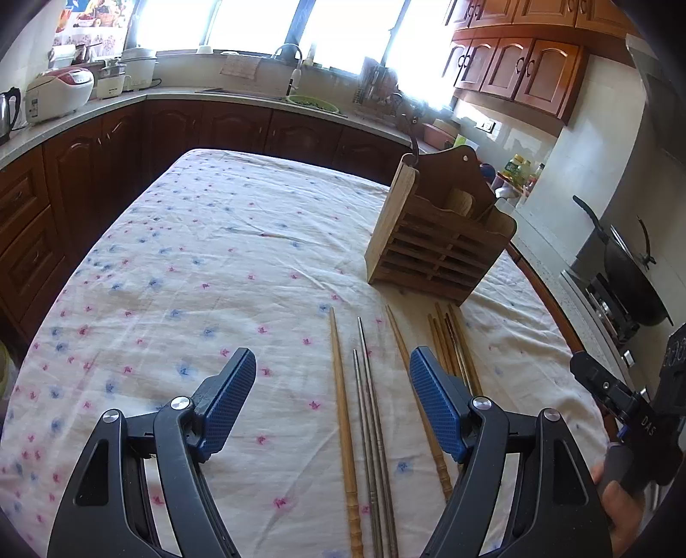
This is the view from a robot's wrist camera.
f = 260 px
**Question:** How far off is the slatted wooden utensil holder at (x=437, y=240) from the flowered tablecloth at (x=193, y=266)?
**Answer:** Roughly 10.1 inches

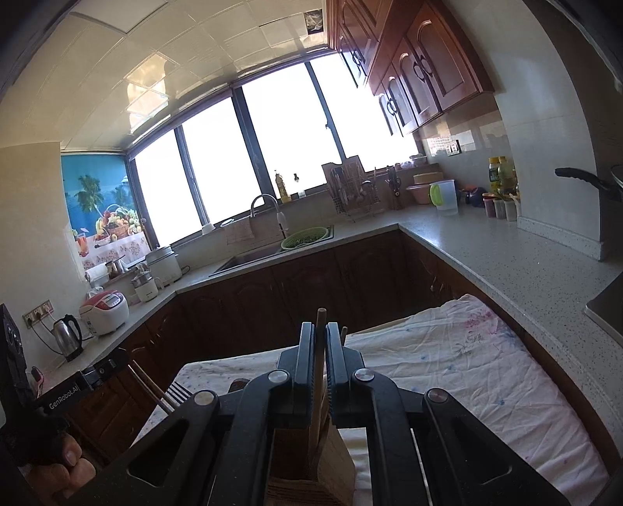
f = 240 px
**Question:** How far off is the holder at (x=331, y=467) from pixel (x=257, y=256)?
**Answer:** Roughly 61.7 inches

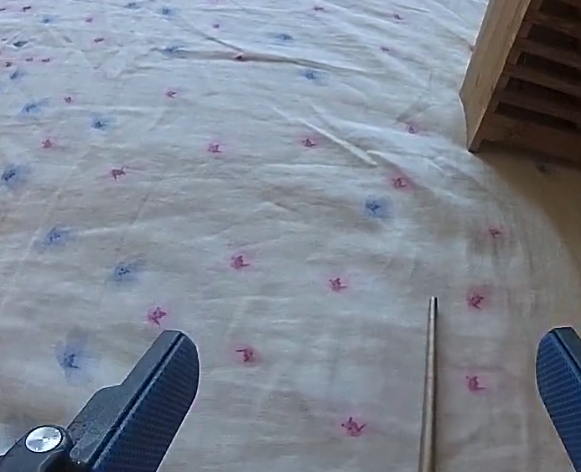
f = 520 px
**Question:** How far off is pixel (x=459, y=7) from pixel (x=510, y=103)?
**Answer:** Roughly 7.1 inches

